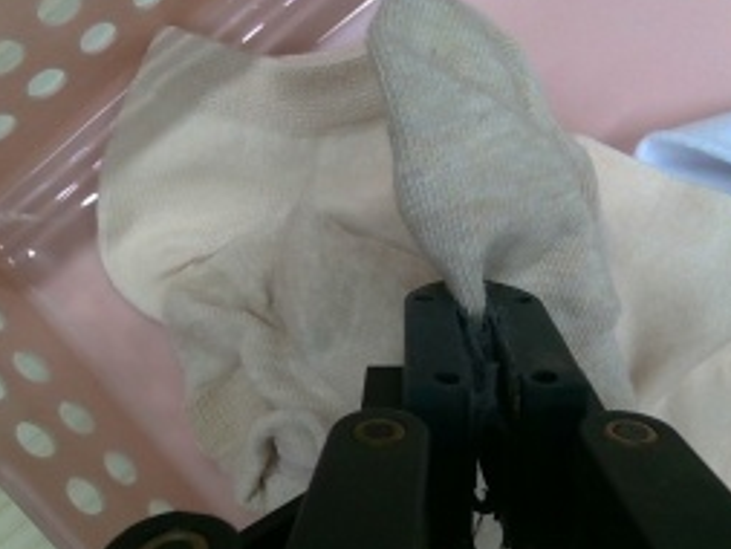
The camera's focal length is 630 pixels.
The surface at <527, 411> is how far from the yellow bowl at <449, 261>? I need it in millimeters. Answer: I can't answer that: there isn't a yellow bowl in the photo.
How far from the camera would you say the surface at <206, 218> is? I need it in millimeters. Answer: ~158mm
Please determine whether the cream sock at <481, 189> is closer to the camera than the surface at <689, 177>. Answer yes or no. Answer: Yes
